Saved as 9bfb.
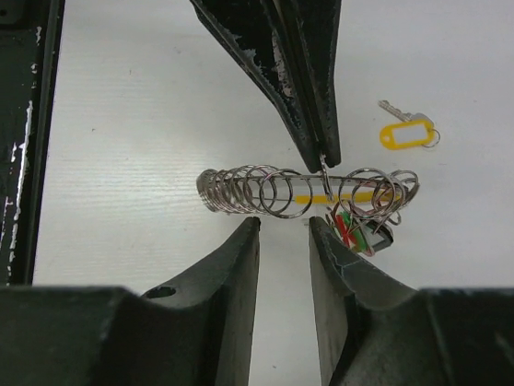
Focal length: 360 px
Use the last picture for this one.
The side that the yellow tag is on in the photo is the right.
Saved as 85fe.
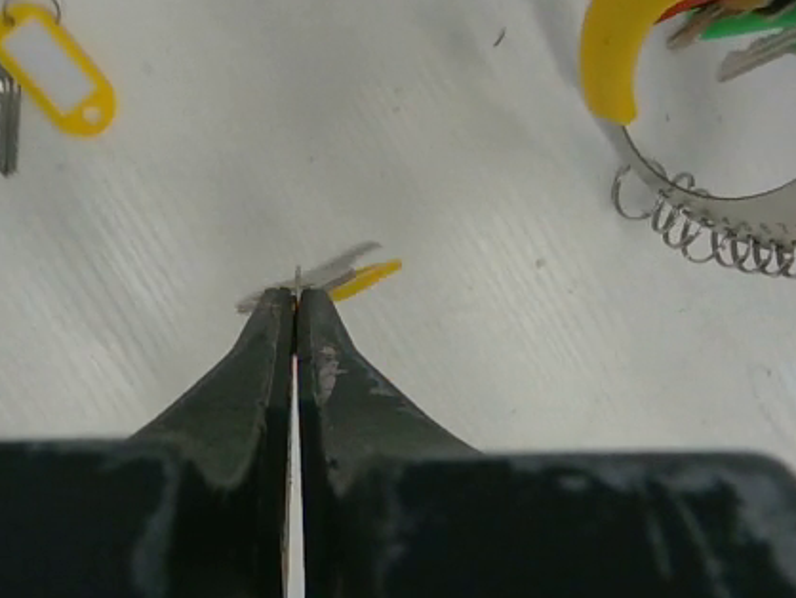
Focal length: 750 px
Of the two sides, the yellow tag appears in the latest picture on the left.
